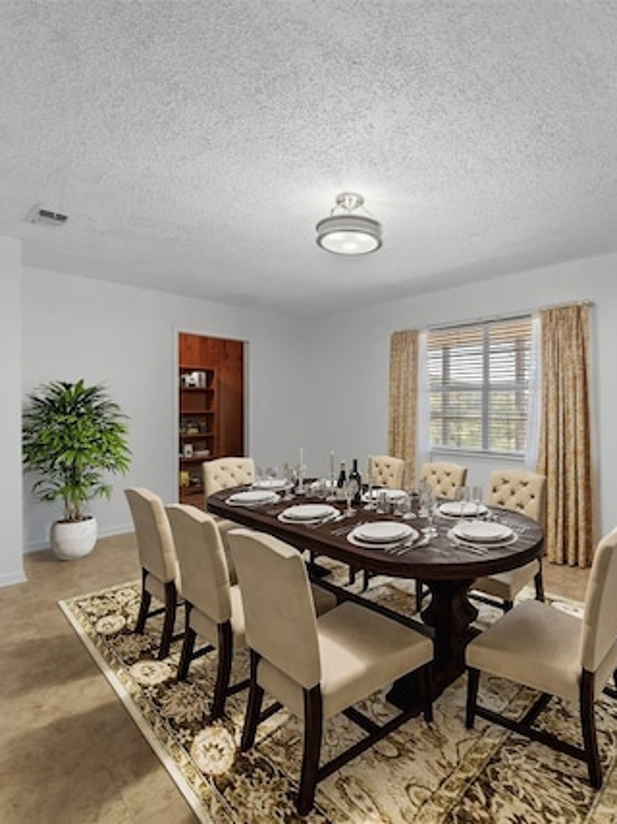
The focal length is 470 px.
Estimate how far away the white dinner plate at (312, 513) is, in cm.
267.0
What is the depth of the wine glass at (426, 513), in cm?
264.1
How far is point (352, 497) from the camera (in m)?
2.963
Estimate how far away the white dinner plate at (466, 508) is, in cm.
274.5
